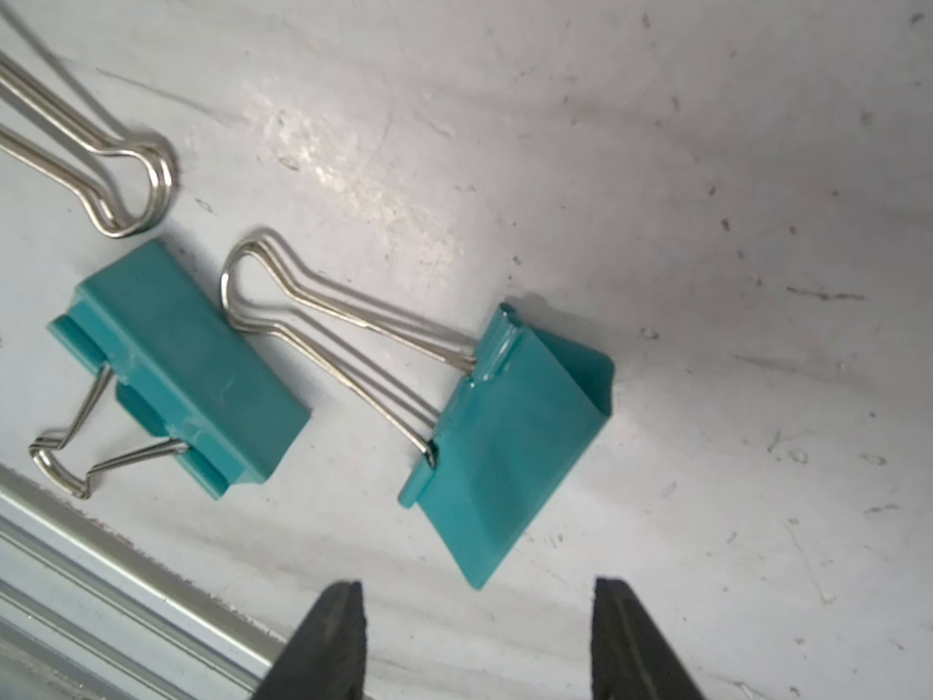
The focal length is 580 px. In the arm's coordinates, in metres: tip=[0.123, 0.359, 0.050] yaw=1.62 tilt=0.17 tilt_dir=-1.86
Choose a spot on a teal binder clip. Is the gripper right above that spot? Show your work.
Teal binder clip: at (529, 407)
Where the gripper would land: (499, 517)
Gap right in the picture ≈ 0.005 m
Gap up in the picture ≈ 0.022 m
Picture right, in the arm's axes = (cos(yaw), sin(yaw)) = (cos(1.62), sin(1.62)) = (-0.049, 0.999)
Picture up, in the arm's axes = (-sin(yaw), cos(yaw)) = (-0.999, -0.049)
Move = gap right × picture right + gap up × picture up = 0.005 × (-0.049, 0.999) + 0.022 × (-0.999, -0.049) = (-0.022, 0.004) m
Goal = tip + move = (0.123, 0.359) + (-0.022, 0.004) = (0.101, 0.363) m
Length of the move = √((-0.022)² + 0.004²) = 0.022 m
Lined up (within 0.02 m)? 0.022 ≥ 0.02, so no
